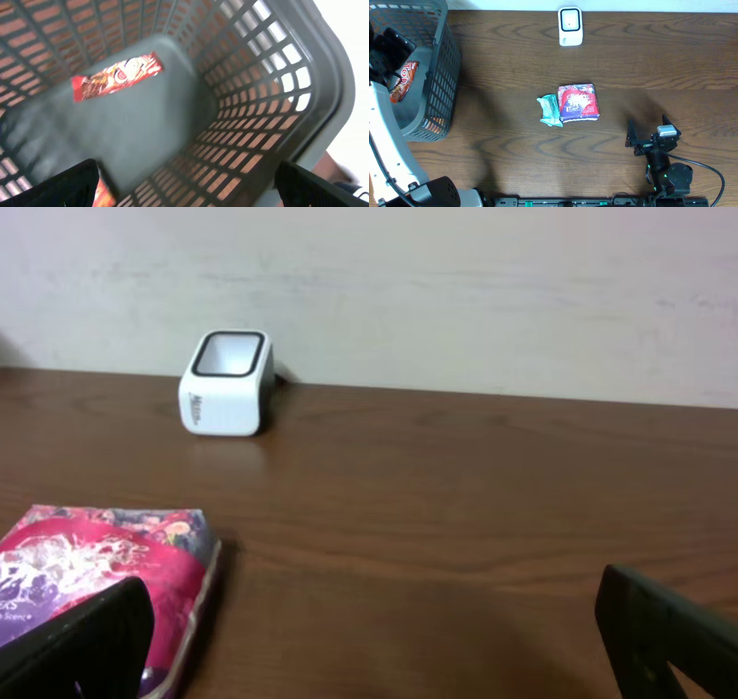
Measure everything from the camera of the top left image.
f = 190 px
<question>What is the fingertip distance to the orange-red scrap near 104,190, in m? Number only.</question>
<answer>0.267</answer>
